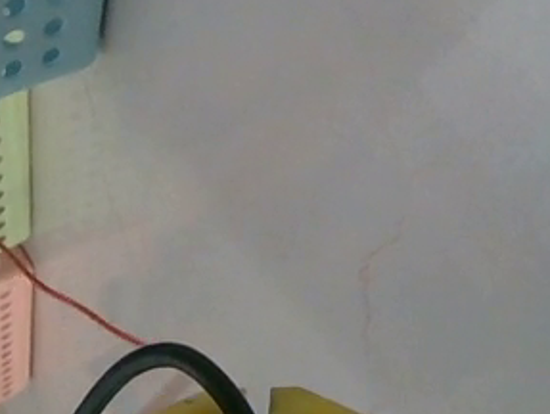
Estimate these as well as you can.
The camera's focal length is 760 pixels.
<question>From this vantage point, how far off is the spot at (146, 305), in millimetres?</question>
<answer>about 363 mm</answer>
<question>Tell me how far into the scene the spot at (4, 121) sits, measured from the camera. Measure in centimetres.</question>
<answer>about 37.7 cm</answer>
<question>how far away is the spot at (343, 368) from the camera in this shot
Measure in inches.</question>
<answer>about 9.6 in</answer>
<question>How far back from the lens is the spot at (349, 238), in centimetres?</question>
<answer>about 21.5 cm</answer>
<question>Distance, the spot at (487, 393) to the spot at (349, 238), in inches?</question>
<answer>about 2.1 in</answer>
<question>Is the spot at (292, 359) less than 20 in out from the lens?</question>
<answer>yes</answer>
